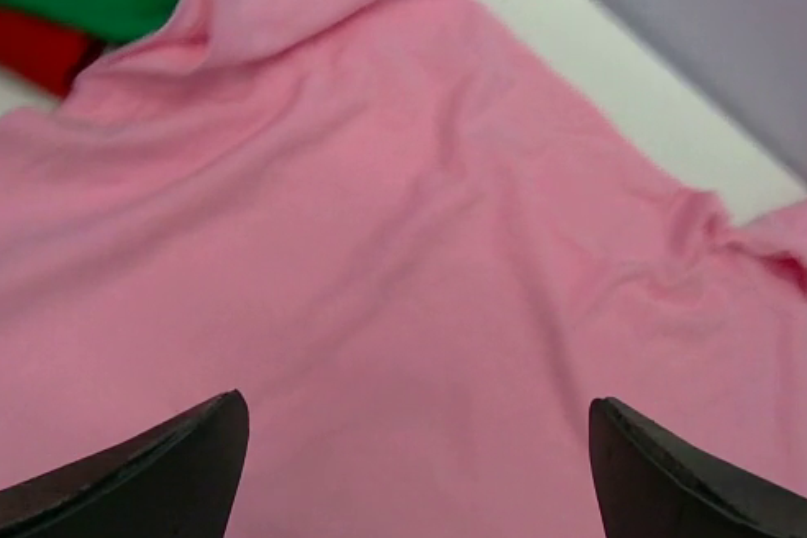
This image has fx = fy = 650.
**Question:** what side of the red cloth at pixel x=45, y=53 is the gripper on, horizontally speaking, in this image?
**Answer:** right

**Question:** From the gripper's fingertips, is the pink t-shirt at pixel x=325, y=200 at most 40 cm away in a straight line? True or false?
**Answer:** true

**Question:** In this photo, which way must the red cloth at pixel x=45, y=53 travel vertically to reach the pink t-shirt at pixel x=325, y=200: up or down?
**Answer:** down

